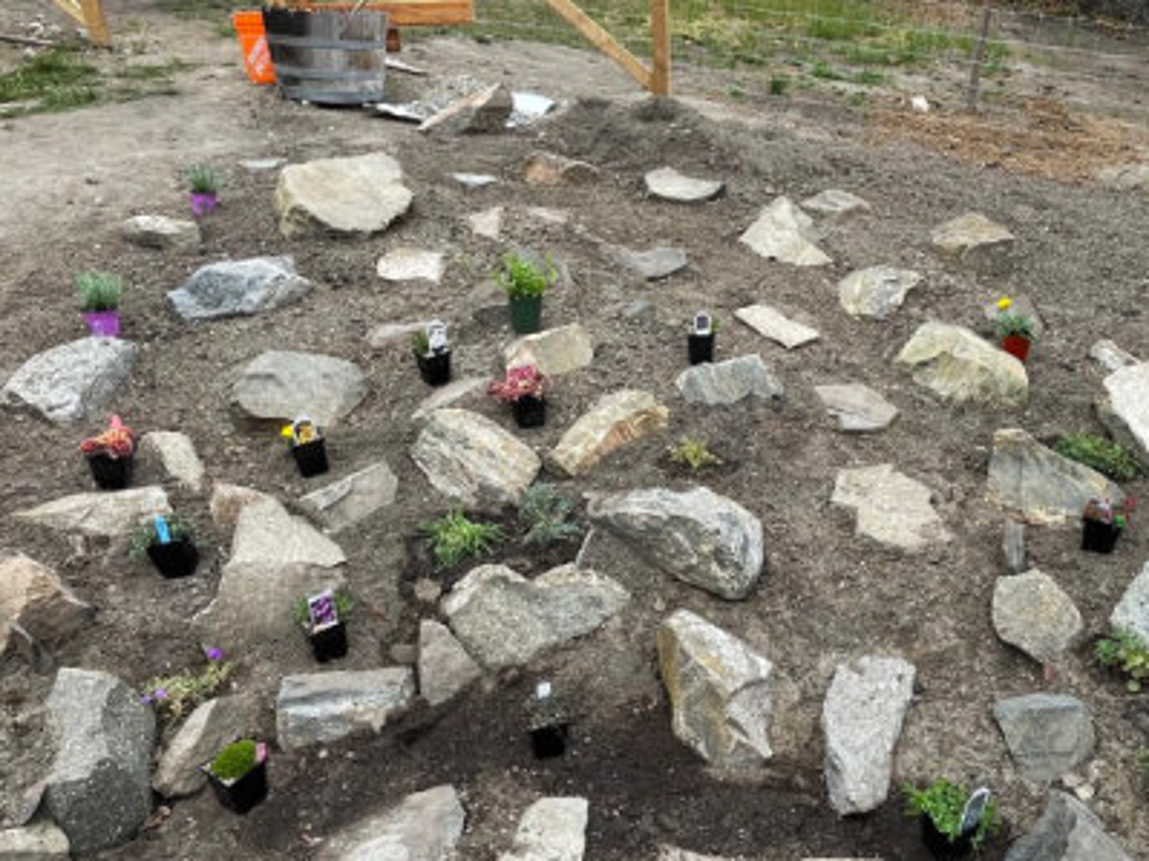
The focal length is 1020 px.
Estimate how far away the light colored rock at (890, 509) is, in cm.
330.1
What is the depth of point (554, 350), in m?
3.877
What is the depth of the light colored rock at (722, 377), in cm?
370.1
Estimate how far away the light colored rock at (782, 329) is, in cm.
417.6
